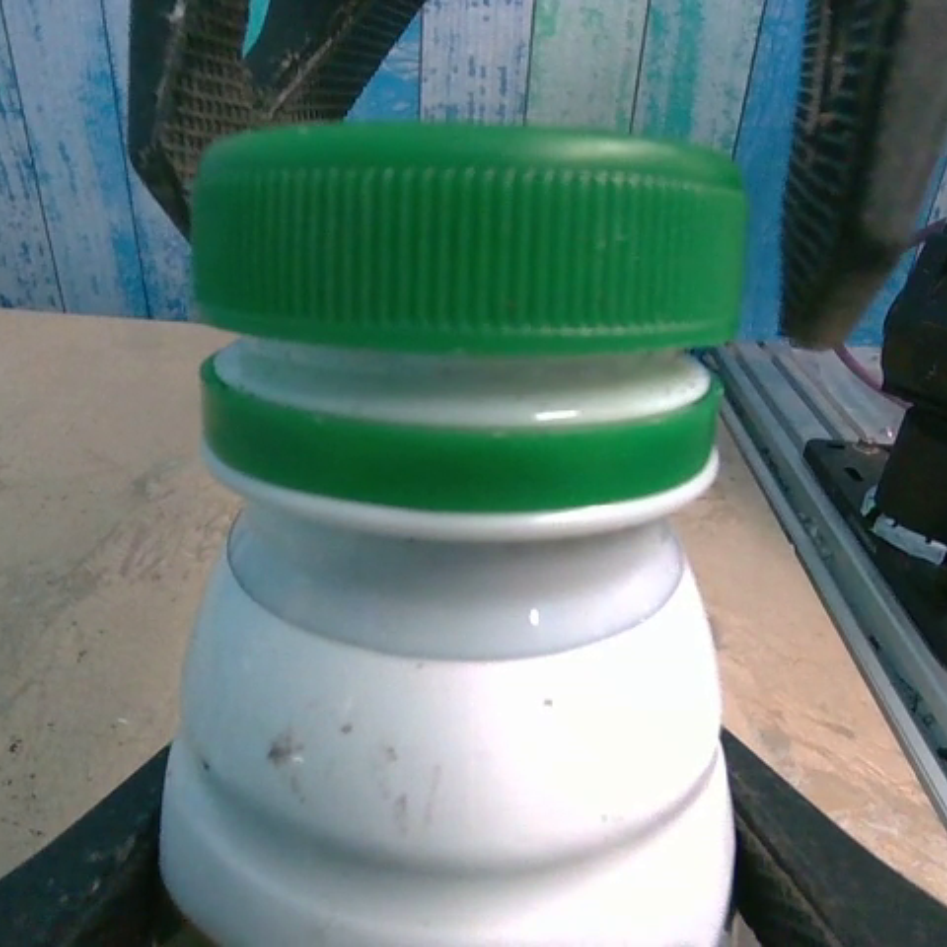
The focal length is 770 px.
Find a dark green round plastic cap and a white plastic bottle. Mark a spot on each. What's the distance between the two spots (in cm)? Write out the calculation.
Dark green round plastic cap: at (409, 237), depth ≈ 4.1 cm
White plastic bottle: at (448, 738), depth ≈ 4.7 cm
Gap across the image ≈ 2.9 cm
Depth gap = 4.7 - 4.1 = 0.6 cm
Total distance = √(gap across the image² + depth gap²) = √(2.9² + 0.6²) = 3.0 cm
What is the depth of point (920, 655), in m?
0.322
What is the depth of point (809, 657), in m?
0.315
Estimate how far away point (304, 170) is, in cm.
4.2
